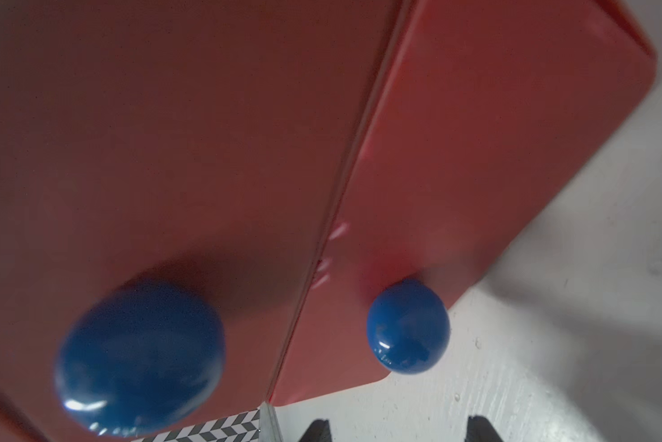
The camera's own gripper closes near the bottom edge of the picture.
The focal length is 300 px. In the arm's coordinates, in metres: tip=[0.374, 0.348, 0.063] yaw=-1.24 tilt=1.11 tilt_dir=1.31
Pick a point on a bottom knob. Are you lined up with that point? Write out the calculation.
Bottom knob: pixel (408, 326)
Spot straight below the gripper: (493, 394)
Error right in the image: about 0.005 m (as if seen from straight overhead; perspective puts the point's pixel left of the landing spot)
Error up in the image: about 0.029 m
Image right, in the arm's axes = (cos(yaw), sin(yaw)) = (cos(-1.24), sin(-1.24)) = (0.325, -0.946)
Image up, in the arm's axes = (-sin(yaw), cos(yaw)) = (0.946, 0.325)
Move = error right * image right + error up * image up = 0.005 * (0.325, -0.946) + 0.029 * (0.946, 0.325) = (0.029, 0.005) m
Target = tip + move = (0.374, 0.348) + (0.029, 0.005) = (0.403, 0.353) m
Length of the move = sqrt(0.029^2 + 0.005^2) = 0.029 m
Lined up (within 0.02 m)? 0.029 >= 0.02, so no
